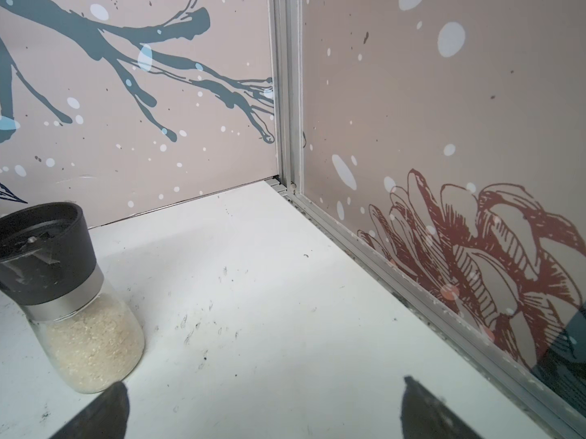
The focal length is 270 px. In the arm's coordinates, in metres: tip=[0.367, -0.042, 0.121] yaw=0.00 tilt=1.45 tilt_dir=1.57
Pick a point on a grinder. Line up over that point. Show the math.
Grinder: at (64, 294)
Spot straight below the gripper: below the picture
Offset right in the picture ≈ -0.124 m
Offset up in the picture ≈ 0.074 m
Picture right, in the arm's axes = (cos(yaw), sin(yaw)) = (cos(0.00), sin(0.00)) = (1.000, 0.000)
Picture up, in the arm's axes = (-sin(yaw), cos(yaw)) = (0.000, 1.000)
Move = offset right · picture right + offset up · picture up = -0.124 · (1.000, 0.000) + 0.074 · (0.000, 1.000) = (-0.124, 0.074) m
Target = tip + move = (0.367, -0.042) + (-0.124, 0.074) = (0.243, 0.032) m
Length of the move = √((-0.124)² + 0.074²) = 0.144 m
Already lined up (within 0.02 m)? 0.144 ≥ 0.02, so no
